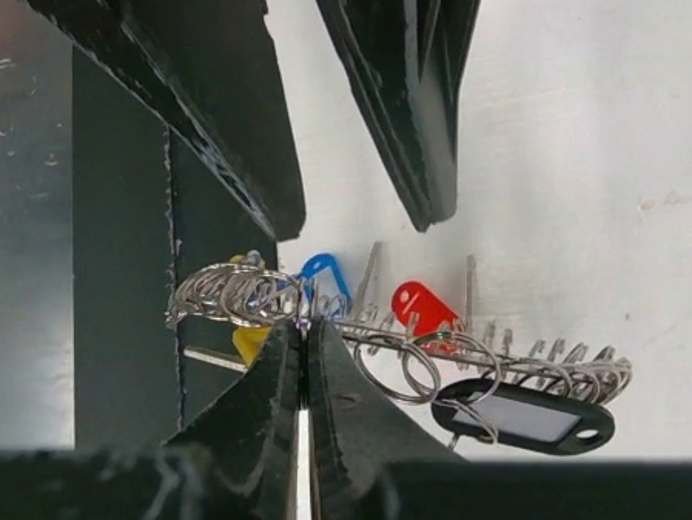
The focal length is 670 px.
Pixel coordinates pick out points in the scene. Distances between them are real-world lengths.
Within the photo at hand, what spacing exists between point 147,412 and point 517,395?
0.255 m

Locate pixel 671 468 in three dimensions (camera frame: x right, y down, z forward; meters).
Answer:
(0.016, 0.010, 0.034)

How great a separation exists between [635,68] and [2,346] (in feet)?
1.260

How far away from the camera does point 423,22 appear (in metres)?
0.119

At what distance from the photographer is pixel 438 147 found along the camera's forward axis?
14.0 centimetres

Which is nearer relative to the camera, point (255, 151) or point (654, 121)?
point (255, 151)

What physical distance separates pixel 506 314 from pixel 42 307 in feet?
0.871

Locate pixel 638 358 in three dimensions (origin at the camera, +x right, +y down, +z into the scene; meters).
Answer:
(0.136, 0.046, 0.317)

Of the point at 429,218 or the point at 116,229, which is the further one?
the point at 116,229

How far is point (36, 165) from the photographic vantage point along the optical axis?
40.2 cm

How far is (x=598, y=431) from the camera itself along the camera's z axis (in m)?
0.172

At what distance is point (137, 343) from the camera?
37.0cm

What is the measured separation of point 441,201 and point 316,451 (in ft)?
0.267

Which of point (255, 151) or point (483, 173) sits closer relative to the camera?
point (255, 151)

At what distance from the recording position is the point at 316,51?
0.374 m

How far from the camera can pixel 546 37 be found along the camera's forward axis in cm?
34.8

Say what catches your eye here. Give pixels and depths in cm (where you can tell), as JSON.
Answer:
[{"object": "blue key", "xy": [321, 273]}, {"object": "black tag", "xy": [518, 417], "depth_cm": 16.7}]

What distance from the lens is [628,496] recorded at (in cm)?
3.3
